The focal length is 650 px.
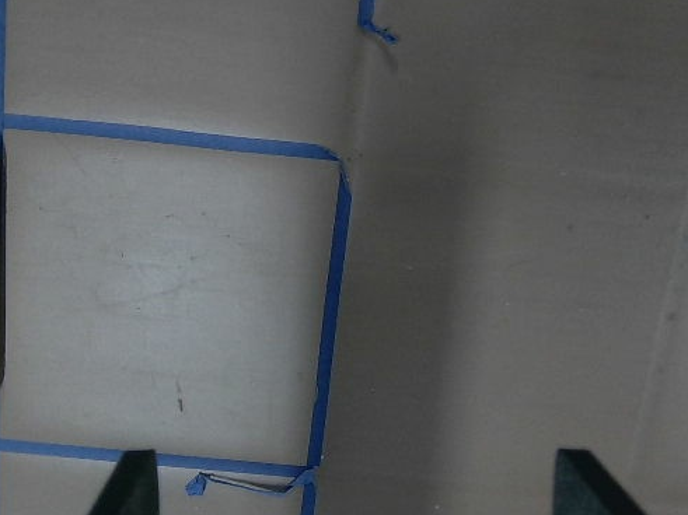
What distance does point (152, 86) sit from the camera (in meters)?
0.42

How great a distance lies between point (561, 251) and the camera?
46.7cm

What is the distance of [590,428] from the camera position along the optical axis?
0.50m

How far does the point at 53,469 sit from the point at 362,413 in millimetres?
234

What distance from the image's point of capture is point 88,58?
16.49 inches

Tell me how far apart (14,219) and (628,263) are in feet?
1.42

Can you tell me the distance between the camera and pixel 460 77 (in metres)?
0.44

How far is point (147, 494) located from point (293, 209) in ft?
1.06

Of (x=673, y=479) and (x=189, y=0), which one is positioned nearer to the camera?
(x=189, y=0)

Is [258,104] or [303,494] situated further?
[303,494]

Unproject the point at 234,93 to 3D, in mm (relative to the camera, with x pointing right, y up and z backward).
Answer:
(-73, 111, -429)

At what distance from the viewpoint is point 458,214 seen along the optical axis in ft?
1.50

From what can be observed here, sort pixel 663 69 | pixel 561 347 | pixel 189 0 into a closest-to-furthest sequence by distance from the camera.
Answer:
pixel 189 0, pixel 663 69, pixel 561 347

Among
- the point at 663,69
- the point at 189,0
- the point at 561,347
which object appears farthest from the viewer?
the point at 561,347

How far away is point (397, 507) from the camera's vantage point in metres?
0.50

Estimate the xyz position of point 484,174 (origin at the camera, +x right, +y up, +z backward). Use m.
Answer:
(0.096, 0.058, -0.451)

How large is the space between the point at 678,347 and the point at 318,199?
0.932 feet

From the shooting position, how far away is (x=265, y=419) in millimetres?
482

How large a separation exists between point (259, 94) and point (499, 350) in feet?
0.82

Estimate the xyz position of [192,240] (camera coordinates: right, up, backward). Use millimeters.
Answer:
(-106, 12, -450)

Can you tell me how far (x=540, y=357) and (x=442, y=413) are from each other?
0.270 feet

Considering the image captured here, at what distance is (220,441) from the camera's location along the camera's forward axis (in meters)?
0.48

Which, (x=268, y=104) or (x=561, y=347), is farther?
(x=561, y=347)
